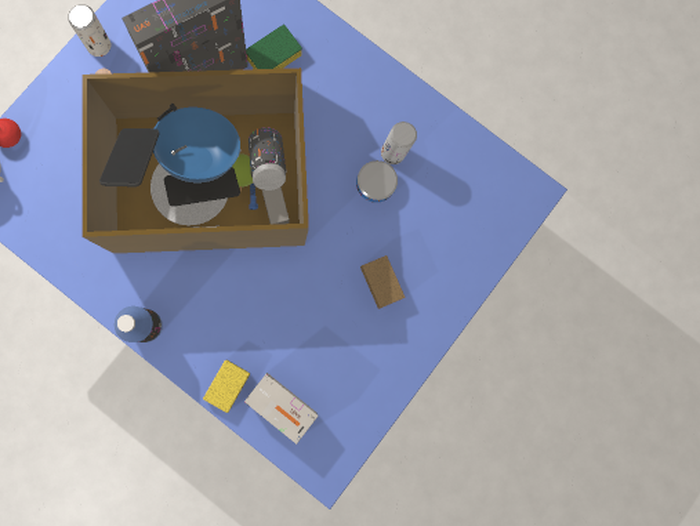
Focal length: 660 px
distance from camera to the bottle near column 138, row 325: 1.2 m
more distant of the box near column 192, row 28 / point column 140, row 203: Point column 140, row 203
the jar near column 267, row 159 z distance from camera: 1.3 m
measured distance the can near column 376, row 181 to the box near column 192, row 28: 0.5 m
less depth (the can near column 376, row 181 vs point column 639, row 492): The can near column 376, row 181
